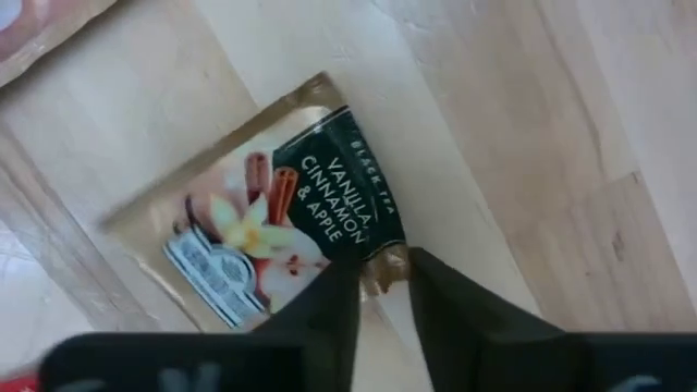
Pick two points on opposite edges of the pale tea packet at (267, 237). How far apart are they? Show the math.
Real span ~ 7.5 cm
Opposite edges: (175, 299), (378, 164)
Apparent span = sqrt((378 - 175)**2 + (299 - 164)**2) = 244 px
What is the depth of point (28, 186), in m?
0.102
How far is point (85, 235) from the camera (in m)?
0.105
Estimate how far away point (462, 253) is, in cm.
10.7
